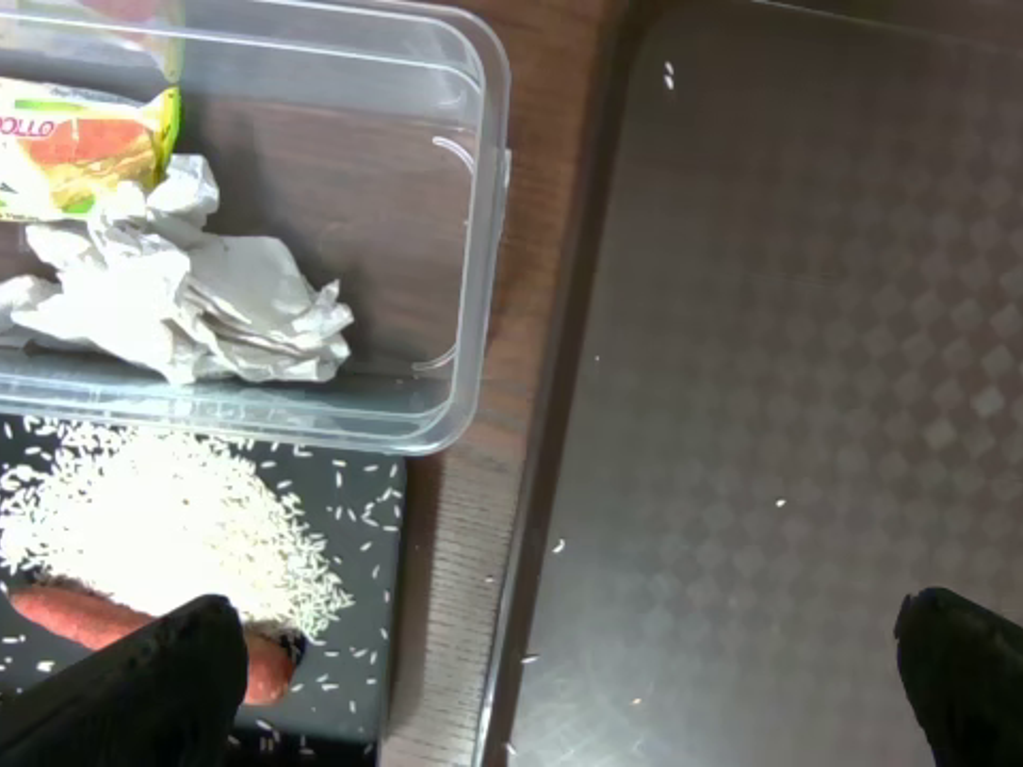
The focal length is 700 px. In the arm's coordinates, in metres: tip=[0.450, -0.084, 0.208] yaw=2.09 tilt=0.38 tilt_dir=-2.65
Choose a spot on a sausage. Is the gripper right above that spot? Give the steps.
Sausage: at (71, 614)
Where the gripper would land: (557, 424)
Offset right in the image ≈ -0.219 m
Offset up in the image ≈ -0.088 m
Image right, in the arm's axes = (cos(yaw), sin(yaw)) = (cos(2.09), sin(2.09)) = (-0.496, 0.868)
Image up, in the arm's axes = (-sin(yaw), cos(yaw)) = (-0.868, -0.496)
Move = offset right · image right + offset up · image up = -0.219 · (-0.496, 0.868) + (-0.088) · (-0.868, -0.496) = (0.185, -0.146) m
Goal = tip + move = (0.450, -0.084) + (0.185, -0.146) = (0.635, -0.230) m
Length of the move = √(0.185² + (-0.146)²) = 0.236 m
Lined up (within 0.02 m)? 0.236 ≥ 0.02, so no
